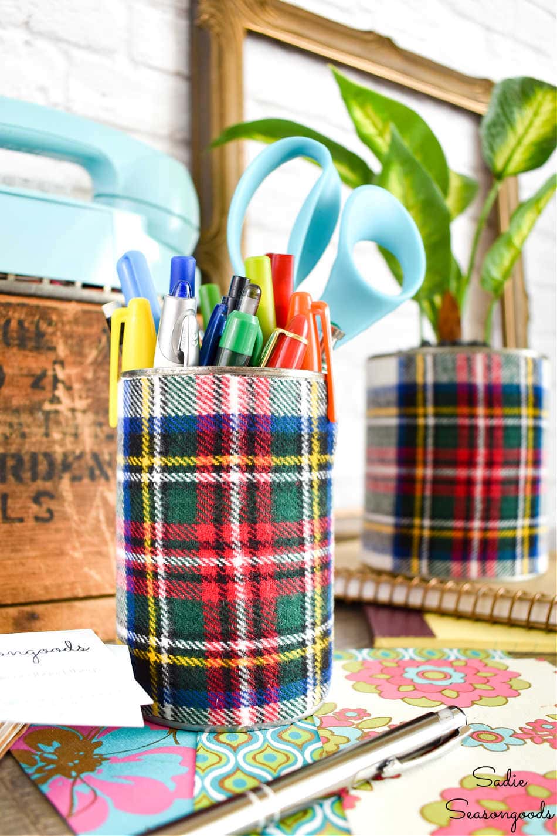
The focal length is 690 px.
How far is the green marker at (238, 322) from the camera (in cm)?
28.5
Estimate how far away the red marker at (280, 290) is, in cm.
32.4
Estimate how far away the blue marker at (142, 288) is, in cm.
31.0
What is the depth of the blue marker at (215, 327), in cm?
29.8
